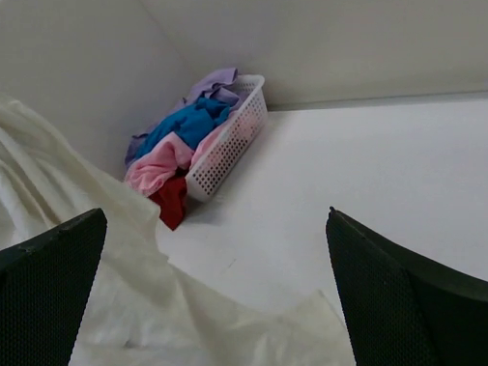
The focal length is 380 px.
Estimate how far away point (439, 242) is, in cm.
50.3
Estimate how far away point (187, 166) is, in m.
0.844
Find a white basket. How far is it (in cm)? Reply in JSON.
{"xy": [205, 176], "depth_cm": 80.7}
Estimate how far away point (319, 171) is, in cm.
72.1
